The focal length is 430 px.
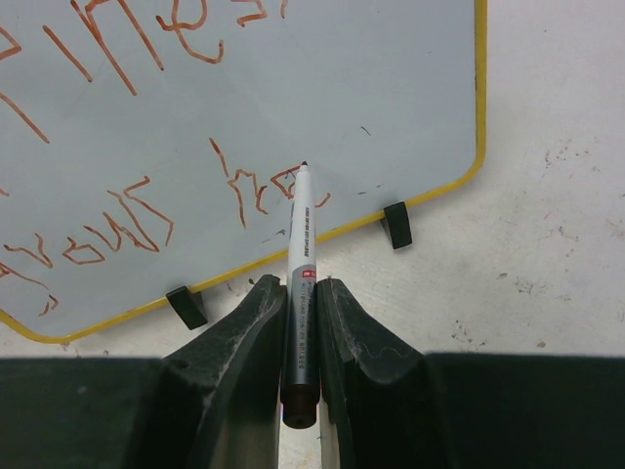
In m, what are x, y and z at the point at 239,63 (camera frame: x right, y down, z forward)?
(-0.031, -0.073, 0.179)

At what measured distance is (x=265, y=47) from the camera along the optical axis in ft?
0.579

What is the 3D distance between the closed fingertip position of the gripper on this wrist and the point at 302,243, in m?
0.016

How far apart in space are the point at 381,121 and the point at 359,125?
0.011 m

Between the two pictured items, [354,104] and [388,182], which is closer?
[354,104]

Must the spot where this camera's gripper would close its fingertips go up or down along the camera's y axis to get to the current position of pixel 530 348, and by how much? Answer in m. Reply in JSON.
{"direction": "down", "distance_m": 0.050}

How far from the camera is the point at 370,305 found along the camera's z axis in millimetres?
273

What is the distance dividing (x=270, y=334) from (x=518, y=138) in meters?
0.263

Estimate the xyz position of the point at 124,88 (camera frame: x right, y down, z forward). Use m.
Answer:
(-0.078, -0.061, 0.174)

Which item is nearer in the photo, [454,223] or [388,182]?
[388,182]

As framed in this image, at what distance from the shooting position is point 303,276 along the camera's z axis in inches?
5.55

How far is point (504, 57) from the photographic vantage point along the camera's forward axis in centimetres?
30.9

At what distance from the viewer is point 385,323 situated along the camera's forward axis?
0.269m

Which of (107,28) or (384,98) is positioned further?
(384,98)

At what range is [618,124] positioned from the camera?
0.932 feet

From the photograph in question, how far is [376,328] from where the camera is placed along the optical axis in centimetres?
9.5

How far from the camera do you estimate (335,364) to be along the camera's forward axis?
0.077 m

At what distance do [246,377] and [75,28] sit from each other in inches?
6.12

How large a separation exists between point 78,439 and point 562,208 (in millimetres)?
304

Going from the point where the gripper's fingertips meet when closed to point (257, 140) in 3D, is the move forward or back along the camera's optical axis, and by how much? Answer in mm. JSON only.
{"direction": "forward", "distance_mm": 55}

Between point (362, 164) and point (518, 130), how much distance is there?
136 millimetres

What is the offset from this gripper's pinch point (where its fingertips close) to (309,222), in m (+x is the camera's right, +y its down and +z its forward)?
(0.003, -0.023, 0.018)

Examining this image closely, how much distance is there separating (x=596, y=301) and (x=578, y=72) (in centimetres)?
16.2

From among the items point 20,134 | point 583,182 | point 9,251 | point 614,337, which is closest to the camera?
point 20,134

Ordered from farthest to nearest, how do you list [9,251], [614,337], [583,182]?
[583,182], [614,337], [9,251]

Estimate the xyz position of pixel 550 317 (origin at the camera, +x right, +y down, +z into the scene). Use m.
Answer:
(0.145, 0.050, 0.257)

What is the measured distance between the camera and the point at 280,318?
0.367ft
